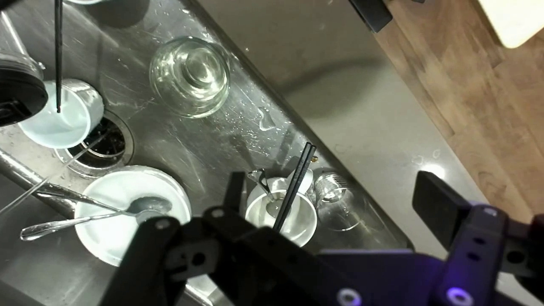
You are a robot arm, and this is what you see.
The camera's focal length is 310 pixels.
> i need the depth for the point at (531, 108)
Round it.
Roughly 129 cm.
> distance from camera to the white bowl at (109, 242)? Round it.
Roughly 49 cm.
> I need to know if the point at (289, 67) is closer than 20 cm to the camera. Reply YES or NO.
NO.
